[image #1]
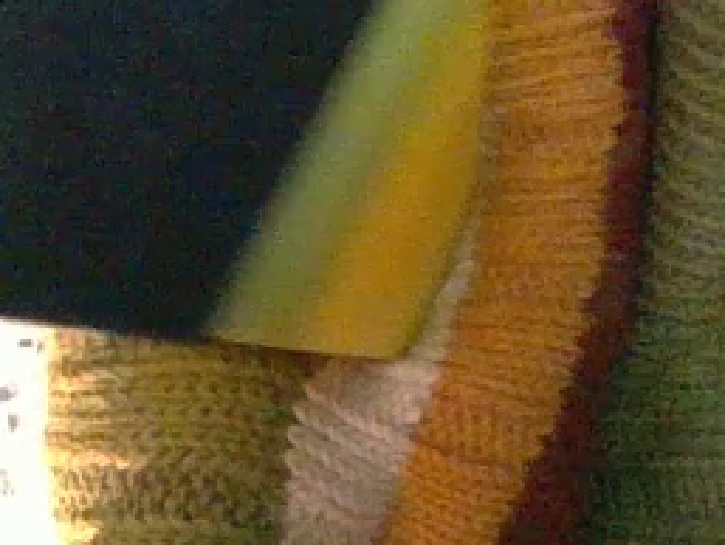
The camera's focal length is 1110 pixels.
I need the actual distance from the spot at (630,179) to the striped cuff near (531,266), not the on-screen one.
11 millimetres
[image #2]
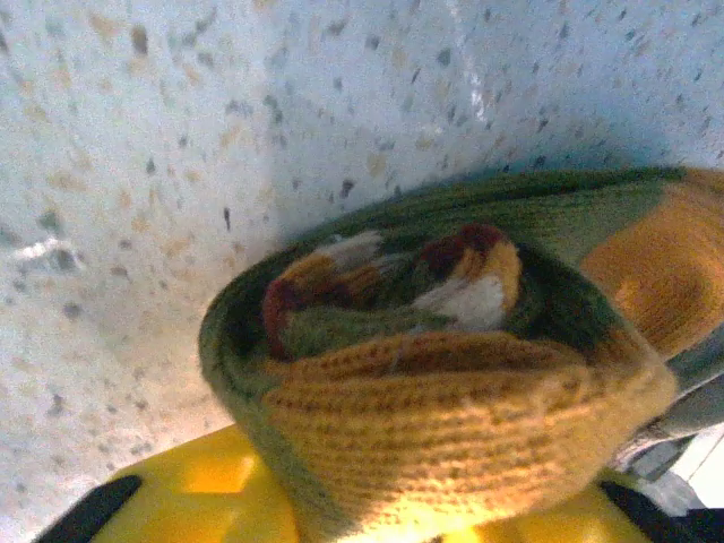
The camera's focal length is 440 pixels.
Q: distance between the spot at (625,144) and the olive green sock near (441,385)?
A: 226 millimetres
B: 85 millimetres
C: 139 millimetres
B
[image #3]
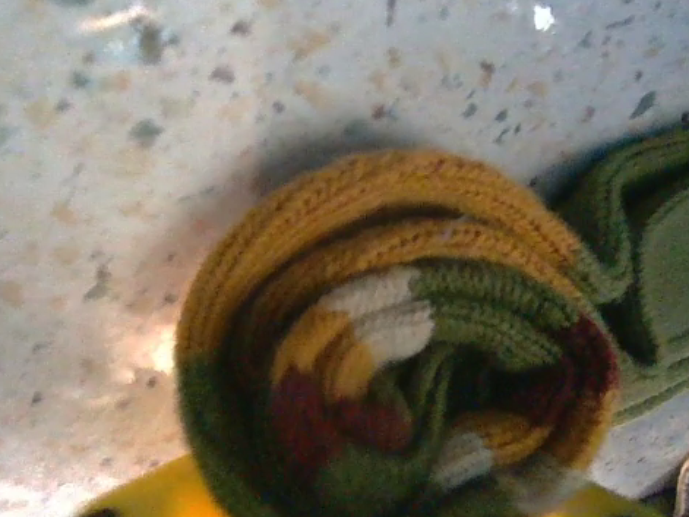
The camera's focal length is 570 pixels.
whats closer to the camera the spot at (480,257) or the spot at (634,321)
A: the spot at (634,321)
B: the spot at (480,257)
B
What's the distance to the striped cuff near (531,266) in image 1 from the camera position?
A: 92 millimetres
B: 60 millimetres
A
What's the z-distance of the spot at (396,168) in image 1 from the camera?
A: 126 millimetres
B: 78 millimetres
B
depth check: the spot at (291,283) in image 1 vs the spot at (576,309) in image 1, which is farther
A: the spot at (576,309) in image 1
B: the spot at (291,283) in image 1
A
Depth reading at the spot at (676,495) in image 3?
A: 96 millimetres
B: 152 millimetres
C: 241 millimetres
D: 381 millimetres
C
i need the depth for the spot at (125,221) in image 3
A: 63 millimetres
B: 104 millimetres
A
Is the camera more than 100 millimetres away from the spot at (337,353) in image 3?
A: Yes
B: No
B
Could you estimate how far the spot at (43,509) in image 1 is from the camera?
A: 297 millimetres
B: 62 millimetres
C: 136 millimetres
C
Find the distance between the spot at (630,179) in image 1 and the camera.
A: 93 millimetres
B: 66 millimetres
A
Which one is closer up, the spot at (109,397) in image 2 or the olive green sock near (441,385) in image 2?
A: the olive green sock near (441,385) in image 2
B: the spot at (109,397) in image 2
A
